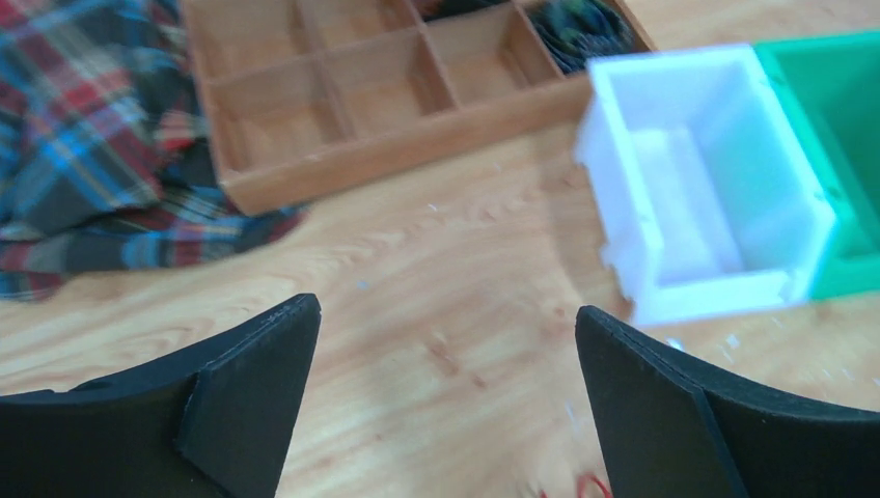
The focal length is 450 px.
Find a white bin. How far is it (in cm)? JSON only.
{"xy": [716, 213], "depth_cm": 35.4}
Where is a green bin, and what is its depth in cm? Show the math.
Position in the image: (823, 70)
Opposite edges: (816, 37), (841, 295)
Apparent size = √((841 − 816)² + (295 − 37)²) = 259 px
Actual size ≈ 18.4 cm
Depth = focal length × actual size ÷ apparent size = 450 × 18.4 ÷ 259 = 32.0 cm
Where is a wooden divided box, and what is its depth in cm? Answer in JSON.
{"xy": [353, 90], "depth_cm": 37.9}
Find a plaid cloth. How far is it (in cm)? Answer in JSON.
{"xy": [114, 202], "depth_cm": 30.7}
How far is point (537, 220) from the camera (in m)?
0.35
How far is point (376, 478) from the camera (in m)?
0.29
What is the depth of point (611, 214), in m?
0.33
